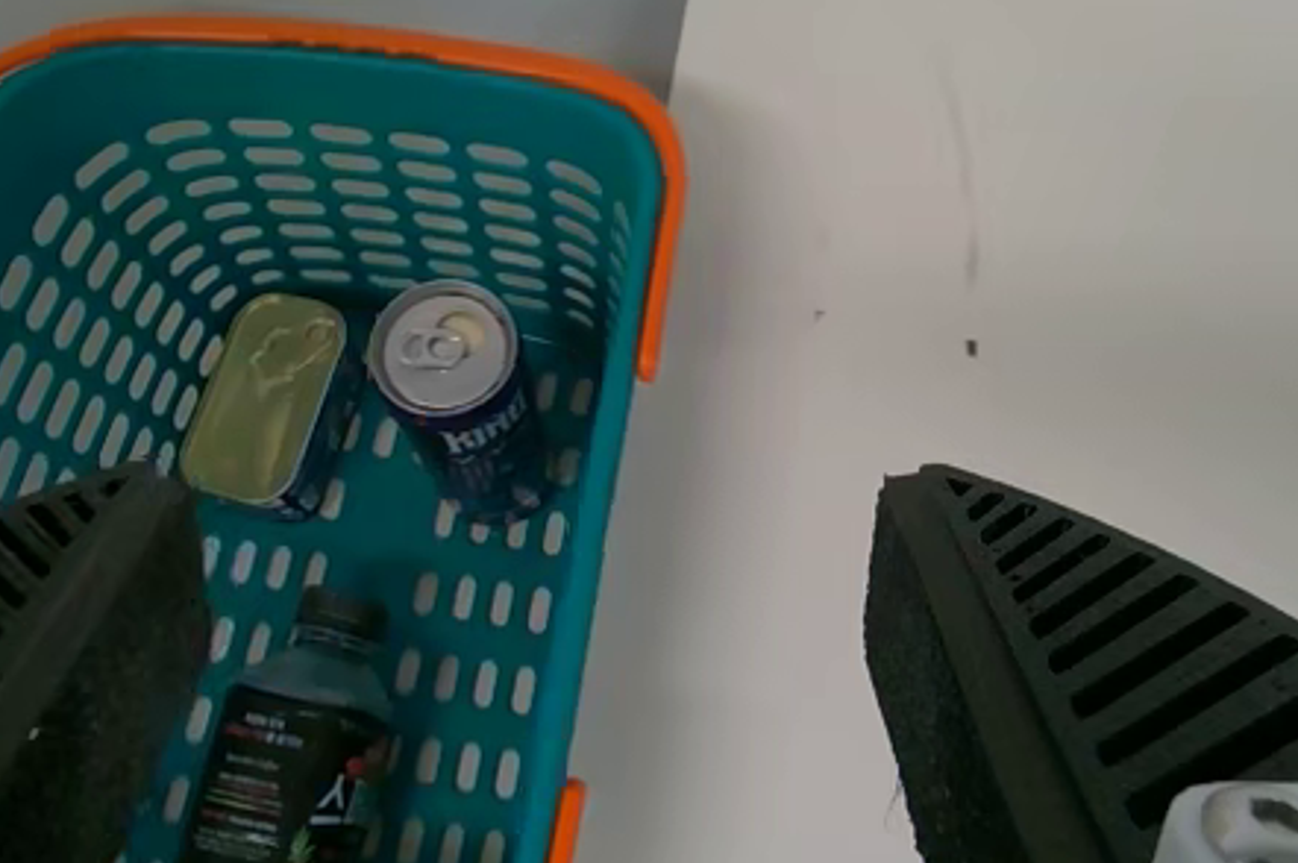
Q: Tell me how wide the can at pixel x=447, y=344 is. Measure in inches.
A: 1.9
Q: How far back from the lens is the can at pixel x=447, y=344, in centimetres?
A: 42.2
